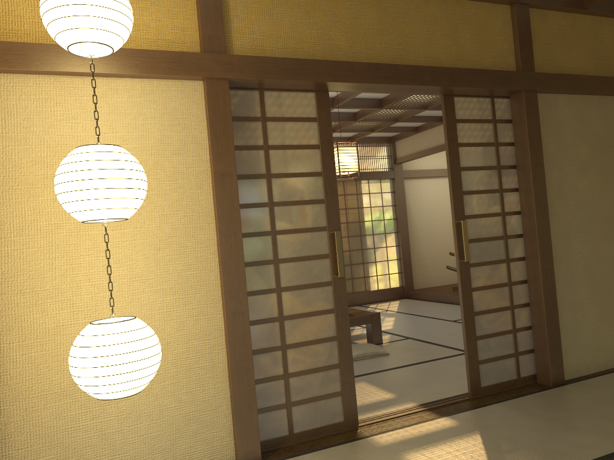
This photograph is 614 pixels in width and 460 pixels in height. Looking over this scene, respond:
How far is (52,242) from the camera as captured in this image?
8.95ft

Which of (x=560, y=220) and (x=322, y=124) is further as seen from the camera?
(x=560, y=220)

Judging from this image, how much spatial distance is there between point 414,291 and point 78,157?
819 cm

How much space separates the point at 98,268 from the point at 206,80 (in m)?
1.21

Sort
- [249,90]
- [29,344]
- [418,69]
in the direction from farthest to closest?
[418,69] → [249,90] → [29,344]

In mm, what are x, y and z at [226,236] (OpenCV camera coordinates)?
(-458, 39, 3041)

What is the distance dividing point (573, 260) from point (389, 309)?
4.56m

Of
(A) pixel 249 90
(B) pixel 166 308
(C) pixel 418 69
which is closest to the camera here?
(B) pixel 166 308

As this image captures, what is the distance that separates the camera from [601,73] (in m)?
4.42

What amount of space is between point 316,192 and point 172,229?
3.23ft

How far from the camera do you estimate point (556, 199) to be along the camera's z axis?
4149 millimetres

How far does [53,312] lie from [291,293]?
1368 mm

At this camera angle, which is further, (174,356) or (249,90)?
(249,90)

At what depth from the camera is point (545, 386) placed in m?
4.00

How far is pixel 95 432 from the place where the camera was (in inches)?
109

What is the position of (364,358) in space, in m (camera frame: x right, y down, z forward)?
(0.57, 1.29, 5.31)

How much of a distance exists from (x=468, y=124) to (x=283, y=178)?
1570 millimetres

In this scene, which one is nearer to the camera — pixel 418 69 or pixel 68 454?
pixel 68 454

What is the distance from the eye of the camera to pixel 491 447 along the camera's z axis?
297 centimetres

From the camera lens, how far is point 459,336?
602cm

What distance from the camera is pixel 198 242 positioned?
302cm

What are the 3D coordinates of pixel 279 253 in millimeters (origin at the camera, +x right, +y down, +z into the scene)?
(-172, 146, 3355)

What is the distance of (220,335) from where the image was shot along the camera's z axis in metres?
3.05
